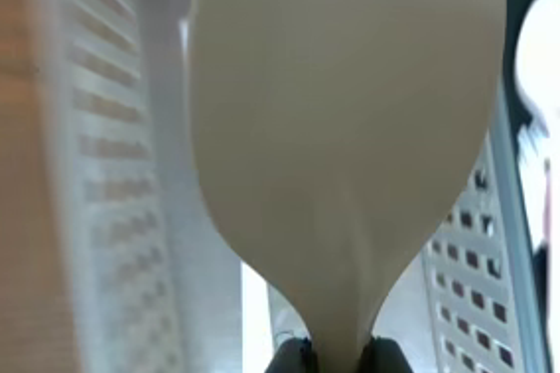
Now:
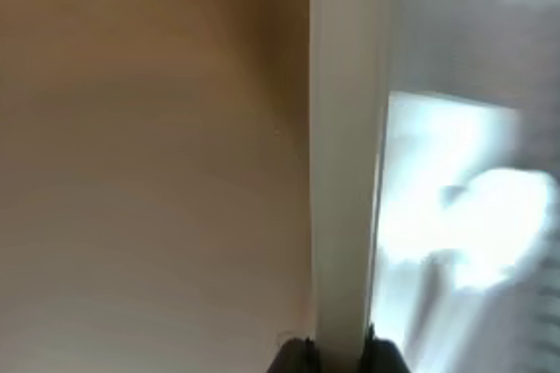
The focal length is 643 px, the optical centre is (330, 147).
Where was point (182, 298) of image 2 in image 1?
[22, 345]
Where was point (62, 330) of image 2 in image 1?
out of view
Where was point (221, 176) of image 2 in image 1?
[24, 192]
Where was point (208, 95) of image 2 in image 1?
out of view
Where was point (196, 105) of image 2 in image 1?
out of view
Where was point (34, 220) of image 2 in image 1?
out of view
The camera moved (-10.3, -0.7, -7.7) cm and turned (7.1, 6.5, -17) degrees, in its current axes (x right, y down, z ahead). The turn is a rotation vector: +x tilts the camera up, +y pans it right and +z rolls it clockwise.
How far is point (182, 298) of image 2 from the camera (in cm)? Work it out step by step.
Same point in image 1: (22, 345)
Lens distortion: small
With the camera's turn undone = (22, 345) rotated by (-7.1, -6.5, 17) degrees = (-151, 329)
Disparity in x = -151 - 182 = -333 px
Pixels from centre = -151 - 330 = -481 px
Depth = (focal length * move right - pixels from centre * move ahead) / disparity = (643 * (-10.3) - (-481) * (-7.7)) / (-333) = (-6622.9 - 3703.7) / (-333) = -10326.6 / (-333) = 31.0 cm
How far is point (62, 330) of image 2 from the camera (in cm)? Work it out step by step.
Same point in image 1: out of view, so can't triangulate
Depth by eye: about 29.5 cm
